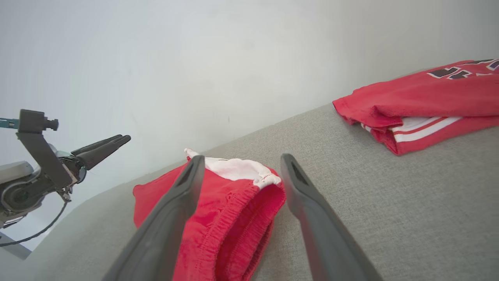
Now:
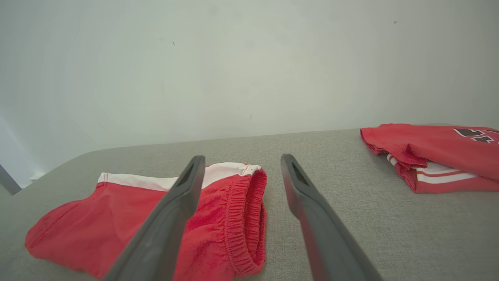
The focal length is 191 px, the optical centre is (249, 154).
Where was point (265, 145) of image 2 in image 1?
[242, 147]
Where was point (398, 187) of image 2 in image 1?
[379, 155]
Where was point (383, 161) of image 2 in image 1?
[359, 130]
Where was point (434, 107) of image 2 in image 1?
[408, 55]
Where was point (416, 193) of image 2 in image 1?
[399, 156]
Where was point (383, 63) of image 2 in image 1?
[340, 26]
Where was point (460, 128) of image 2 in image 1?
[434, 71]
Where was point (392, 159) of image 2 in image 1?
[366, 126]
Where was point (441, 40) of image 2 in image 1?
out of view
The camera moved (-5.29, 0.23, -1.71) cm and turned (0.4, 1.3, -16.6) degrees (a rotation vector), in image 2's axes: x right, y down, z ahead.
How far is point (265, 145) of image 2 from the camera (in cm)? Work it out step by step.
Same point in image 1: (242, 147)
Lens distortion: small
Corrected for the turn = (242, 147) rotated by (-0.4, -1.3, 16.6) degrees = (240, 146)
Parallax in x = 240 - 265 = -25 px
Pixels from centre = 240 - 249 = -9 px
Depth = (focal length * move right - pixels from centre * move ahead) / parallax = (191 * (-5.29) - (-9) * (-1.71)) / (-25) = (-1010.39 - 15.39) / (-25) = -1025.78 / (-25) = 41.0 cm
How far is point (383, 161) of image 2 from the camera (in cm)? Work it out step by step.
Same point in image 1: (359, 130)
Lens distortion: small
Corrected for the turn = (359, 130) rotated by (-0.4, -1.3, 16.6) degrees = (355, 163)
Parallax in x = 355 - 383 = -28 px
Pixels from centre = 355 - 249 = 106 px
Depth = (focal length * move right - pixels from centre * move ahead) / parallax = (191 * (-5.29) - 106 * (-1.71)) / (-28) = (-1010.39 - (-181.26)) / (-28) = -829.13 / (-28) = 29.6 cm
